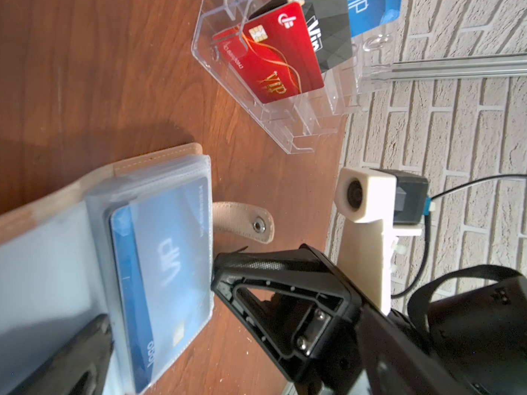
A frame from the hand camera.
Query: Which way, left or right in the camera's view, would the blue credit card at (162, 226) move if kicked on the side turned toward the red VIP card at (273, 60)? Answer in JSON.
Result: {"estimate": "left"}
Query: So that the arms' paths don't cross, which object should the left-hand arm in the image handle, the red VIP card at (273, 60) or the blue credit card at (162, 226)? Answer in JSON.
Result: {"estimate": "the blue credit card"}
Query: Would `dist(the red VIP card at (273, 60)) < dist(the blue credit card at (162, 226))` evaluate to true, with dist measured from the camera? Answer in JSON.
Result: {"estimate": "no"}
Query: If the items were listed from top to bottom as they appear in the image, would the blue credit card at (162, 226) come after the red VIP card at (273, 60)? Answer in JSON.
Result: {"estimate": "yes"}
